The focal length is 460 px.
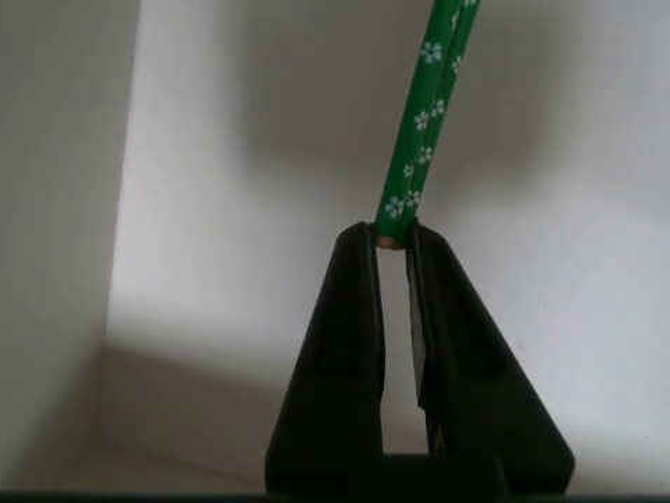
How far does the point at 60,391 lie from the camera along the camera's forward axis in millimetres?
181

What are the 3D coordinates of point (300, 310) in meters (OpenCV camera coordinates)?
(-0.014, 0.025, 0.192)

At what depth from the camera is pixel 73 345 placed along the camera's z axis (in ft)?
0.59

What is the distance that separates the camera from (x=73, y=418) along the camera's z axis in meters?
0.20

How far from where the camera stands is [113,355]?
20.7 centimetres

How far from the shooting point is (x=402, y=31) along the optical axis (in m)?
0.15

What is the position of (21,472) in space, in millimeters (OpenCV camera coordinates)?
(-115, 81, 171)

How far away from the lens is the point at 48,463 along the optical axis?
0.611 ft

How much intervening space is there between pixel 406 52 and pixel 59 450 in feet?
0.68

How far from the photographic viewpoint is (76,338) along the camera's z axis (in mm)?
181

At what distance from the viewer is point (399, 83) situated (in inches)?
6.07

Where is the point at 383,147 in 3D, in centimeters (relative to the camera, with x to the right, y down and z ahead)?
(1.8, -3.7, 16.2)

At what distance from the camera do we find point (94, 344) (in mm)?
195
